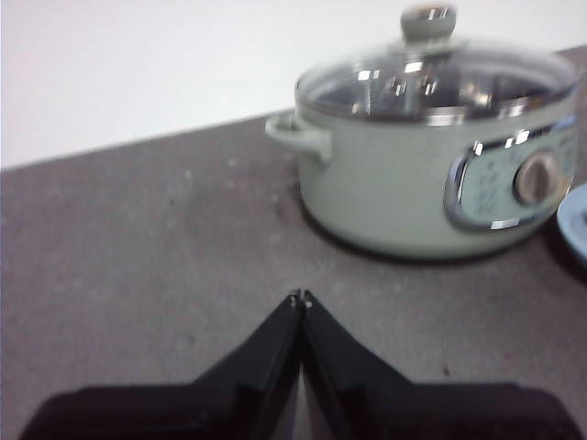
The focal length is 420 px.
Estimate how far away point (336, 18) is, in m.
0.76
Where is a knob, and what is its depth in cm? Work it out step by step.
Pixel: (537, 179)
Endpoints: (517, 197), (556, 159)
Size in pixels = sqrt((556 - 517)^2 + (197 - 159)^2) = 54 px
Real size ≈ 3.7 cm
Distance from the camera = focal length * real size / size in pixels = 420 * 3.7 / 54 = 28.8 cm
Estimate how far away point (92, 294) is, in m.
0.38
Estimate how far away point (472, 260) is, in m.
0.36
